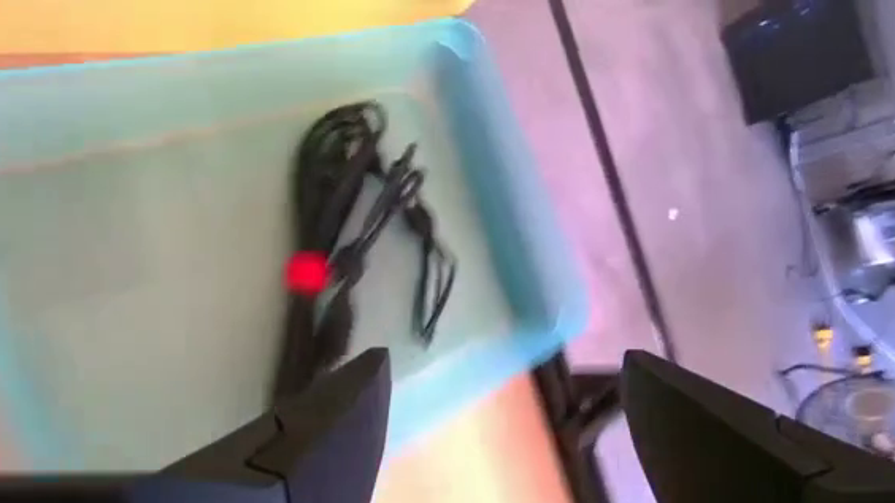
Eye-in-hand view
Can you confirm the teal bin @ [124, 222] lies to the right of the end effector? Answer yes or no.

No

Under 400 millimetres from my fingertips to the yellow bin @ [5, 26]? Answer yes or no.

Yes

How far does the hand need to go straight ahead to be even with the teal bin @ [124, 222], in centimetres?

12.9 centimetres

